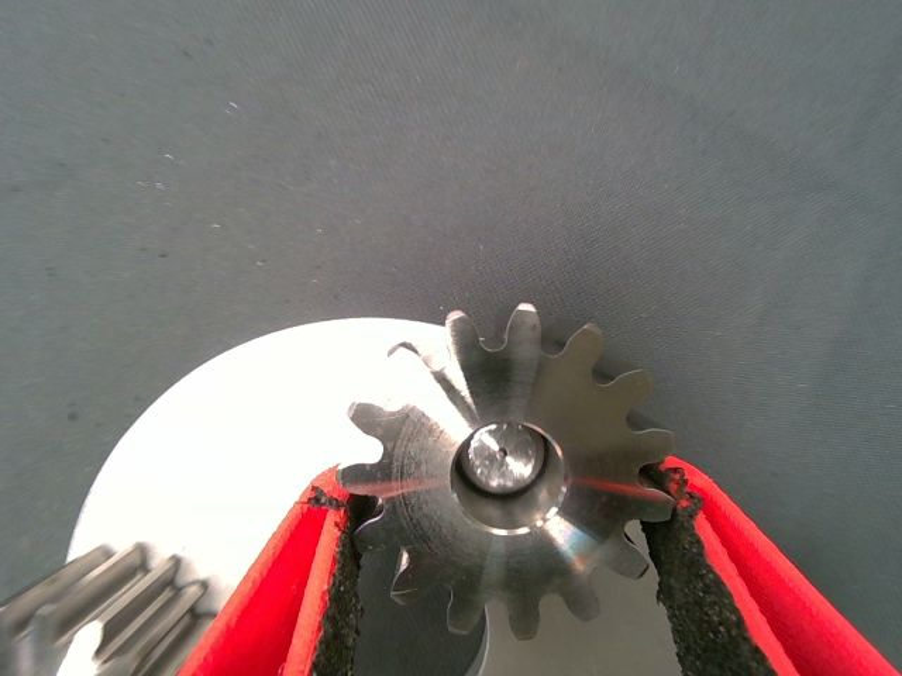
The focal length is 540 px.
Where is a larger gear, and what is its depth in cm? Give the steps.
Position in the image: (515, 542)
Edges: (458, 312), (547, 591)
Size in pixels = √((547 − 458)² + (591 − 312)²) = 293 px
Actual size ≈ 4.2 cm
Depth = focal length × actual size / size in pixels = 540 × 4.2 / 293 = 7.7 cm
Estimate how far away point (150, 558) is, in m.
0.118
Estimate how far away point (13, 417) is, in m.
0.123
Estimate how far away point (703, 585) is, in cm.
7.0
